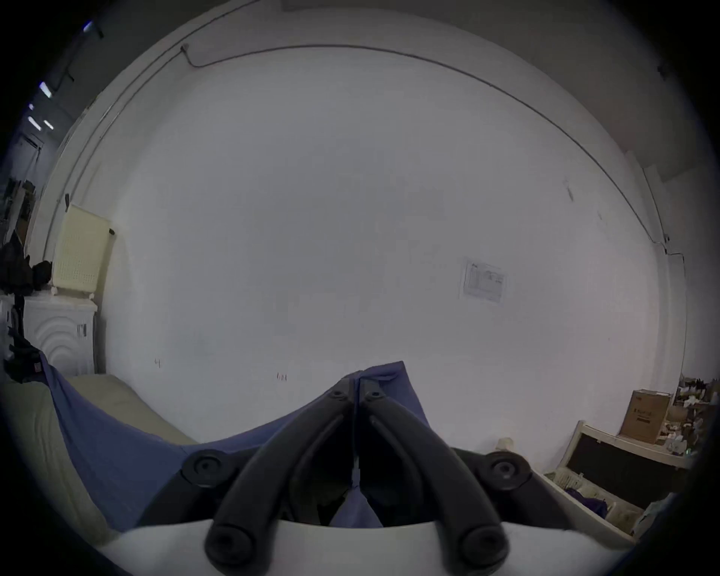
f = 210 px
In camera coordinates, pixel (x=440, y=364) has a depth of 0.710 m.
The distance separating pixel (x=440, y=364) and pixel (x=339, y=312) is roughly 0.412 m.
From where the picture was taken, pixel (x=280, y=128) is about 0.784 m away.
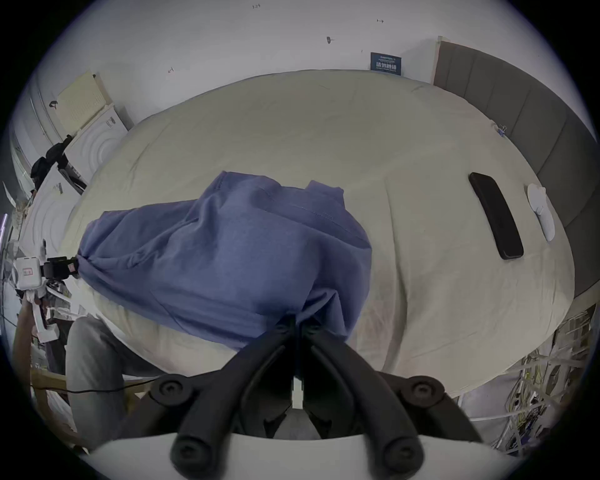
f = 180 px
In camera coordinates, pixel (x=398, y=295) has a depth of 0.140 m.
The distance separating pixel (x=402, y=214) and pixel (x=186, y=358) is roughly 0.281 m.
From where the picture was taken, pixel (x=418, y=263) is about 0.150 m away.
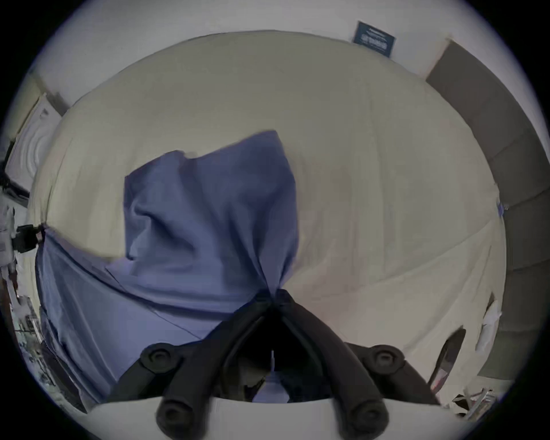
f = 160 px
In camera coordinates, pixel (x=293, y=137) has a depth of 0.154 m.
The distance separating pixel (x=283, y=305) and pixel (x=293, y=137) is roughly 0.152 m.
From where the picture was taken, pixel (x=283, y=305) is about 0.083 m away.
